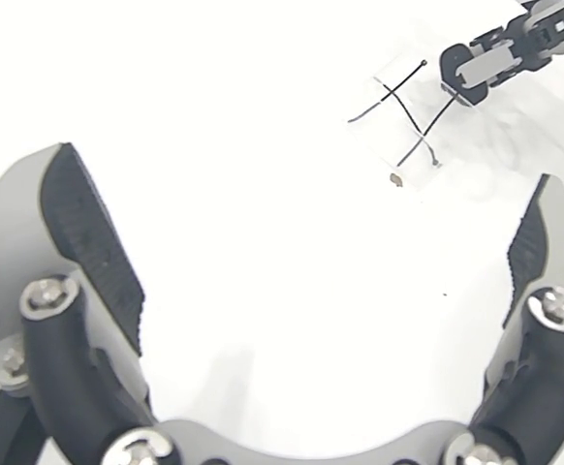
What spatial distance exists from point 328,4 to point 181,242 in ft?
1.116

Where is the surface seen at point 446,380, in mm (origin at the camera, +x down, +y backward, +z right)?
(89, -290, 100)

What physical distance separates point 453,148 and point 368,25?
17.4 cm

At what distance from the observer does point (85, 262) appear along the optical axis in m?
0.090

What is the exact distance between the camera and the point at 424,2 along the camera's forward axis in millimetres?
567

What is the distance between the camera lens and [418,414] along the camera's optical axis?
27.2 centimetres

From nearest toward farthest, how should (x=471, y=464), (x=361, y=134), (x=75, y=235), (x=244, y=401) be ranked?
(x=471, y=464), (x=75, y=235), (x=244, y=401), (x=361, y=134)

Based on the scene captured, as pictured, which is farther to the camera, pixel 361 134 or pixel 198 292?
pixel 361 134

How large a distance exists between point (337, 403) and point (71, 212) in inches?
7.98

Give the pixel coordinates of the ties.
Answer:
[402,112]

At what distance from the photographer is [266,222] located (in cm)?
29.9

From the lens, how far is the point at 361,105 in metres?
0.403

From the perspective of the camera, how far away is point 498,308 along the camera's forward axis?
0.336 m

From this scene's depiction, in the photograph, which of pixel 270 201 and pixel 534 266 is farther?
pixel 270 201

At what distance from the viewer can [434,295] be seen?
32.1cm

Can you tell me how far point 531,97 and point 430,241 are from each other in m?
0.327

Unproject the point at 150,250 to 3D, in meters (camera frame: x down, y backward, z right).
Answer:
(0.009, -0.261, -0.071)

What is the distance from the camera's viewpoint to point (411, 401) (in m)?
0.274
